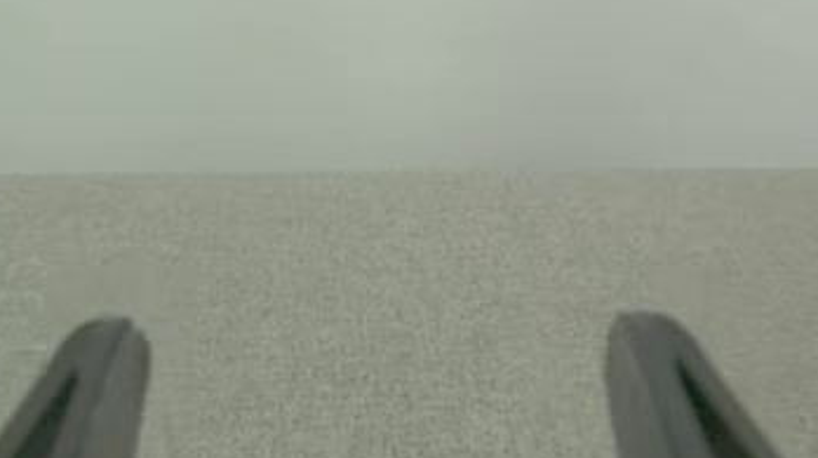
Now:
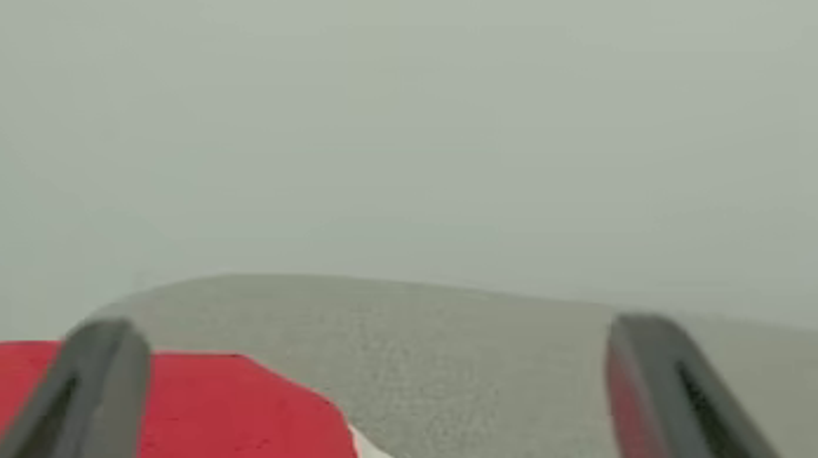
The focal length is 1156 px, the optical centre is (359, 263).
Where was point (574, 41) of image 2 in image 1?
out of view
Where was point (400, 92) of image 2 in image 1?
out of view
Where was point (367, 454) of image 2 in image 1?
out of view
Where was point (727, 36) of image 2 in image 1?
out of view
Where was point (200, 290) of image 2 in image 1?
out of view
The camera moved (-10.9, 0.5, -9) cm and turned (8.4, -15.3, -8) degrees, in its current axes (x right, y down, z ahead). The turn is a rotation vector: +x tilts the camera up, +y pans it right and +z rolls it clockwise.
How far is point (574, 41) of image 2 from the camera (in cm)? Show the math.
Match in image 1: out of view, so can't triangulate
Depth ~ 72.7 cm
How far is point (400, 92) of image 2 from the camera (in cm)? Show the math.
Match in image 1: out of view, so can't triangulate
Depth ~ 77.4 cm
